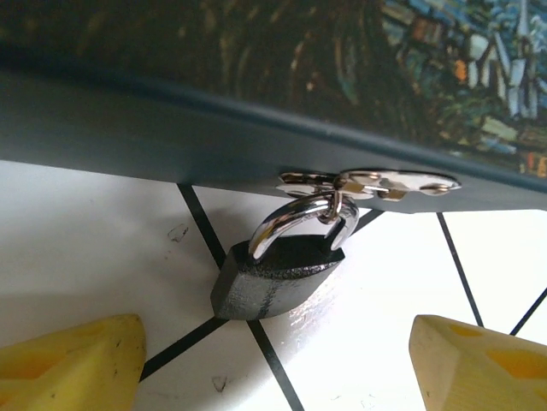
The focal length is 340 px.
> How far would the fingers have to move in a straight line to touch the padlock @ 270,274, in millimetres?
20 millimetres.
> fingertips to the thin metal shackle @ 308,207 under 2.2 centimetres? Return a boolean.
False
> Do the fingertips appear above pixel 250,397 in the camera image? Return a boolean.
True.
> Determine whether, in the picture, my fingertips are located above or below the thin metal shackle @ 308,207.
Below.
